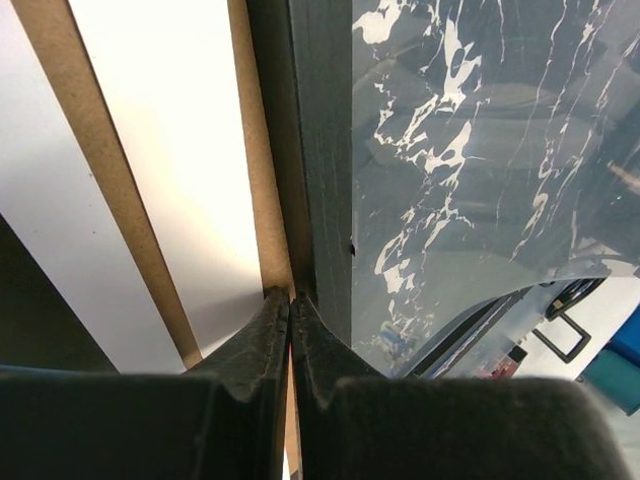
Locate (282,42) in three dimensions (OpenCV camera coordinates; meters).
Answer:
(-0.007, -0.035, 0.078)

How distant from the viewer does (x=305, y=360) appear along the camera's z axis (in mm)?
85

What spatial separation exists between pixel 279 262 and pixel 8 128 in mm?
79

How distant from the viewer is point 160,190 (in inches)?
3.49

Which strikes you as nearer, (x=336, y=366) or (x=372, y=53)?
(x=336, y=366)

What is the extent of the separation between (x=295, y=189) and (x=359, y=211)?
0.06 m

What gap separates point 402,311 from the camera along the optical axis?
0.26 meters

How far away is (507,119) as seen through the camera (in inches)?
7.89

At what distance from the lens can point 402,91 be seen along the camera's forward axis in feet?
0.44

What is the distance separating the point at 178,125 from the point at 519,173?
225mm

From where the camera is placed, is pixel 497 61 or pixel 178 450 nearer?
pixel 178 450

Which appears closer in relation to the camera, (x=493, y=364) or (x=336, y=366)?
(x=336, y=366)

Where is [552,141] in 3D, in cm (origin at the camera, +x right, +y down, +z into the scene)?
(13.4, -5.7, 26.0)

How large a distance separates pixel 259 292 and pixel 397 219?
7.5 centimetres

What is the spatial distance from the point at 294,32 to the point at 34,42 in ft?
0.13

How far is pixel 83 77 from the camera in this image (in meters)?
0.07

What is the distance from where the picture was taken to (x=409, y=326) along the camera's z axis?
11.30 inches

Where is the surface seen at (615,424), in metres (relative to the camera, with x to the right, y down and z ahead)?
(1.525, 0.956, 2.324)

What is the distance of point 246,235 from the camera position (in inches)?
4.49

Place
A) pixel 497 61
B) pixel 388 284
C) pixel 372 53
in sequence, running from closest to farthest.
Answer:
pixel 372 53, pixel 497 61, pixel 388 284

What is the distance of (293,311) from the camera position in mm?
121

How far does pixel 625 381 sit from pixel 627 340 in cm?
20.3

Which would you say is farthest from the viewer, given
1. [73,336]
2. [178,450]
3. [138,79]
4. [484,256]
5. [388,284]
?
[484,256]
